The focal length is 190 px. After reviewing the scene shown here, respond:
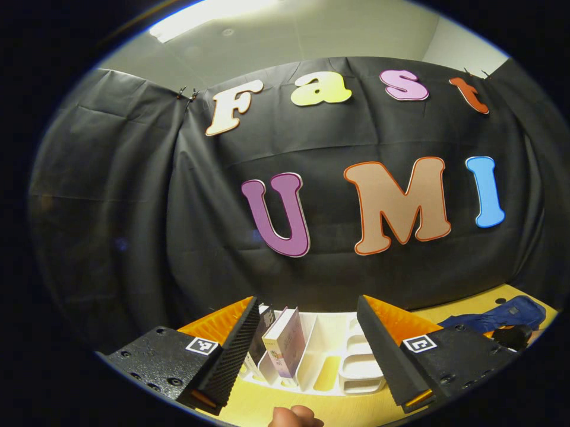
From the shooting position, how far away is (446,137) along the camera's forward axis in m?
0.426

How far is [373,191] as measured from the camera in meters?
0.513

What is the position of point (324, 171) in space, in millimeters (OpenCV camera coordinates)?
(120, -148, 567)

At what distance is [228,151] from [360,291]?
2.440 ft

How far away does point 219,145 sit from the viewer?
2.271ft

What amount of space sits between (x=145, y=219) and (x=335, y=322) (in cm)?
71.3

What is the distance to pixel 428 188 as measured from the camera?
45.7 centimetres

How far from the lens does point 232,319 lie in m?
0.109

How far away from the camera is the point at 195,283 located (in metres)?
0.623

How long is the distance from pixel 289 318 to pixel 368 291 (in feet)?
1.031

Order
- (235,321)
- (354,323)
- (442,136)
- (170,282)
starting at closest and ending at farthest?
(235,321) < (354,323) < (442,136) < (170,282)

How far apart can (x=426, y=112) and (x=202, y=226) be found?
963mm

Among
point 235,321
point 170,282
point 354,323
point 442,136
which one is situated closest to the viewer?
point 235,321

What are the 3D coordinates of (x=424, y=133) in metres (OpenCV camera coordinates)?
(0.456, -0.314, 0.454)

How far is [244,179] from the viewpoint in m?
0.655

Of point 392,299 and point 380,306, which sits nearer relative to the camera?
point 380,306

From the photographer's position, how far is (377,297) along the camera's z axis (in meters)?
0.521

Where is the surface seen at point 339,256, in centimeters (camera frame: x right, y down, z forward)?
(16.6, 15.2, 55.7)

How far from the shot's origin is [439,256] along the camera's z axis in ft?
1.472

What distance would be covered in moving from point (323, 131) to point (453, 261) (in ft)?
2.209

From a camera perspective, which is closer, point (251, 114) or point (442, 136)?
point (442, 136)

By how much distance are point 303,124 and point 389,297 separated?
733 mm

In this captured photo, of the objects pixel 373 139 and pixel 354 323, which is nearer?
pixel 354 323
